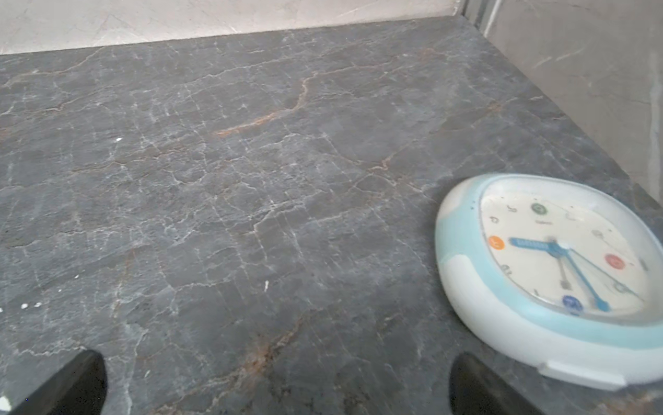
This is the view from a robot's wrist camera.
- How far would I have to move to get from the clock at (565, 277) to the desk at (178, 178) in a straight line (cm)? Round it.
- 23 cm.
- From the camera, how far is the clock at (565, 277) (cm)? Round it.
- 19 cm.
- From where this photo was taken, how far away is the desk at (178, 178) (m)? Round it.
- 0.24 m.
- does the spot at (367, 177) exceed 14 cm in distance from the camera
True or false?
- True.
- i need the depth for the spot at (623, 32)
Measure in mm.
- 319 mm.
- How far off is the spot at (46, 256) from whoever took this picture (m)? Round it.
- 0.20 m.
